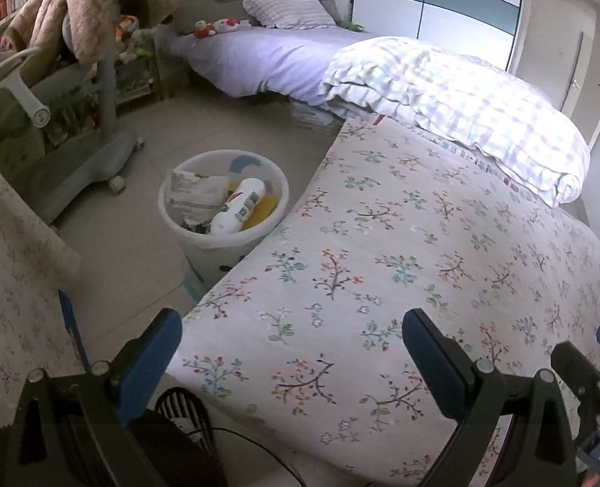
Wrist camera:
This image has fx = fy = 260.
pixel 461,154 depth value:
46 centimetres
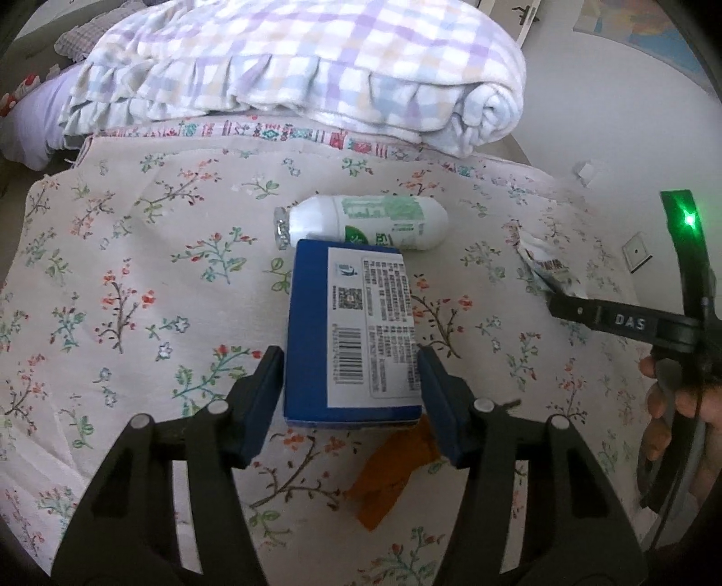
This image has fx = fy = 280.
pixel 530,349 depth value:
17 centimetres
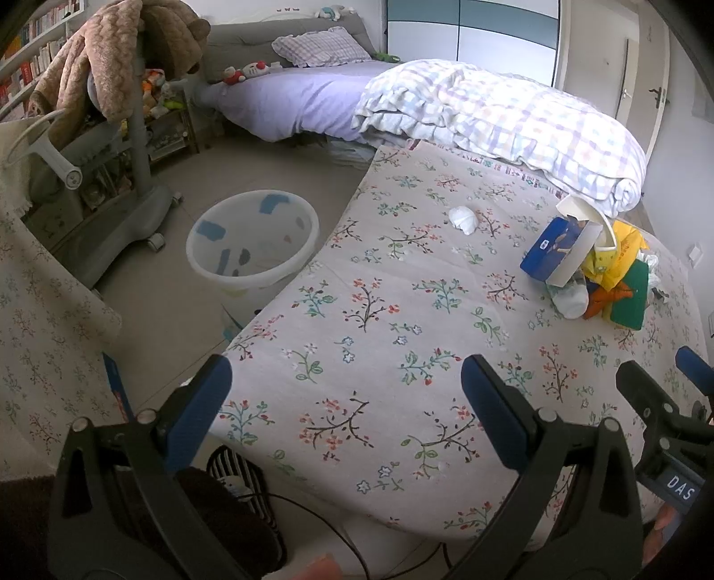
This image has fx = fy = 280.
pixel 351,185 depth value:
101 centimetres
